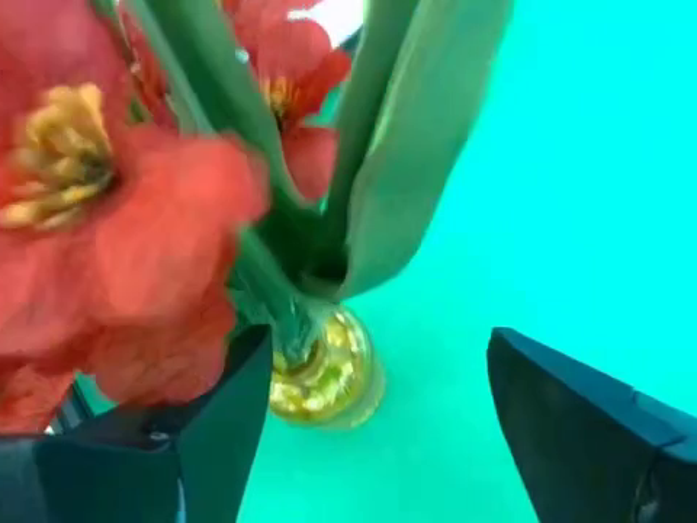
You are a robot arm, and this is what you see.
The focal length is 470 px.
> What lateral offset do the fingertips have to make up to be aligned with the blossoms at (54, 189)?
Left by 1.9 inches
